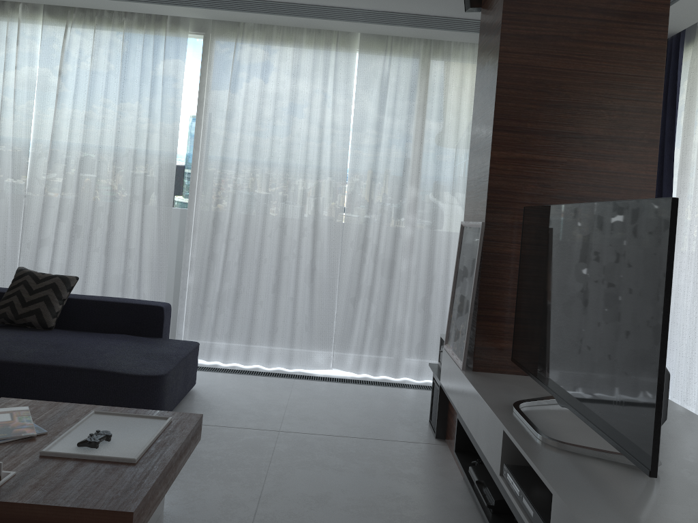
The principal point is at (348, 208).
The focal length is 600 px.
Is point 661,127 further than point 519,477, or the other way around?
point 661,127

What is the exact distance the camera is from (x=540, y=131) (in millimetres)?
2844

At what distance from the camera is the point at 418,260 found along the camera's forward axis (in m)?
4.55

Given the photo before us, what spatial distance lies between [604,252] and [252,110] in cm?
321

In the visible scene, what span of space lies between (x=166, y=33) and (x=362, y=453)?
3291mm

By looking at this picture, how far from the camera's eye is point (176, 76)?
4.55 metres

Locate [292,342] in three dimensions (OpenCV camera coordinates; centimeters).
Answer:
(-42, 100, 447)

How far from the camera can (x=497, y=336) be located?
282cm

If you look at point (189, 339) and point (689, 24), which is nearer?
point (689, 24)

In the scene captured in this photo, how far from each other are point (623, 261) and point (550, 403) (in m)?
0.88

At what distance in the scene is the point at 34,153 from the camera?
4.53 meters

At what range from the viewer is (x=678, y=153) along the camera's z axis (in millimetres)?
3962

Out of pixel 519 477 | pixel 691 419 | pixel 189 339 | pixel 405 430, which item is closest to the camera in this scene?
pixel 519 477

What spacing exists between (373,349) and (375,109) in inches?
71.0

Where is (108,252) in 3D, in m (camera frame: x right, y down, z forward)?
(-1.79, 0.34, 4.50)

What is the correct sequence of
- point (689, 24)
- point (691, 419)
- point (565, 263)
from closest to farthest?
point (565, 263), point (691, 419), point (689, 24)

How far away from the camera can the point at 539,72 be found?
112 inches

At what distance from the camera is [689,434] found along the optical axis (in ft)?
7.04

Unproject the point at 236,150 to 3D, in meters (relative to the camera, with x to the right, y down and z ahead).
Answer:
(-0.85, -0.43, 4.54)

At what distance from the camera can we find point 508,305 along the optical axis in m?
2.83

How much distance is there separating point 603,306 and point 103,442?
1.69 metres

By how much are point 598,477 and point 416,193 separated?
2960 mm
